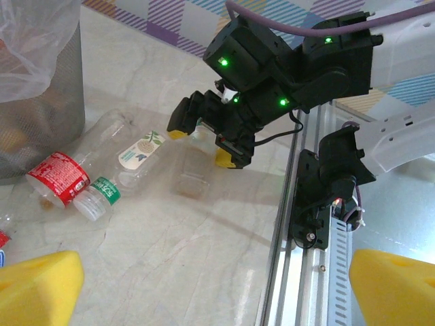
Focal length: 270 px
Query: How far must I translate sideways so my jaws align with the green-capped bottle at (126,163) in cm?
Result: 12.1 centimetres left
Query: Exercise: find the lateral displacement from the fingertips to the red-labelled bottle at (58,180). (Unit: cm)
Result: 19.3 centimetres left
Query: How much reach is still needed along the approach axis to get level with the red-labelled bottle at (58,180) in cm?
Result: Approx. 21.9 centimetres
